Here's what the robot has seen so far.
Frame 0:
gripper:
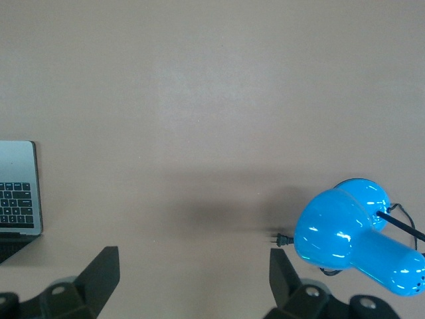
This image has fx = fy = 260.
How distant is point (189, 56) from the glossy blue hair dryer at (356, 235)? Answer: 42.9 cm.
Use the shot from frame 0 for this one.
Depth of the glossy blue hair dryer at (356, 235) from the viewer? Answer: 32.3 cm.
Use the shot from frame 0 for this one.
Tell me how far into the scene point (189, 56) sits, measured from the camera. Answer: 51.8 cm.
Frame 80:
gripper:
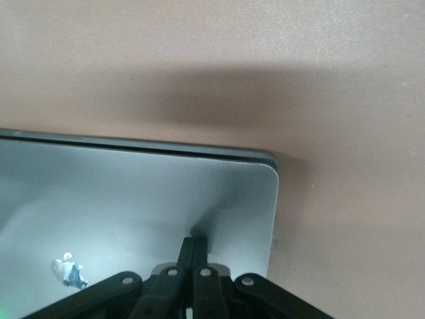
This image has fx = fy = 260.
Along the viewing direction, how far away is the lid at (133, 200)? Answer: 16.0 cm.
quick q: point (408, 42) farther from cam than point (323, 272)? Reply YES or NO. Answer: NO.
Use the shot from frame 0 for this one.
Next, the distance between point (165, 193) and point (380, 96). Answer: 49.2 cm.
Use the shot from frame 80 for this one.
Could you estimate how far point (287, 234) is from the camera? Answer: 16.4 cm.
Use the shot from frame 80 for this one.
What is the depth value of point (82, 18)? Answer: 14.1 cm.
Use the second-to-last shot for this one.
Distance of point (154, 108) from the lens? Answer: 53.3 cm.
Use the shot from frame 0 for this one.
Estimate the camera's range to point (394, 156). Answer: 53.9 cm.
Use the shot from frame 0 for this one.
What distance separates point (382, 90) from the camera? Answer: 52.1 cm.
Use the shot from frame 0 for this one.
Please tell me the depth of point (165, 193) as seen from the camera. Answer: 55.8 cm.
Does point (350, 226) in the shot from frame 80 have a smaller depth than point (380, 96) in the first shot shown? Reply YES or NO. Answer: YES.
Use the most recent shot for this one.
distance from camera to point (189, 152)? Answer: 14.9 cm.
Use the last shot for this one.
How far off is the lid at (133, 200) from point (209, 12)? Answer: 11.5 cm.
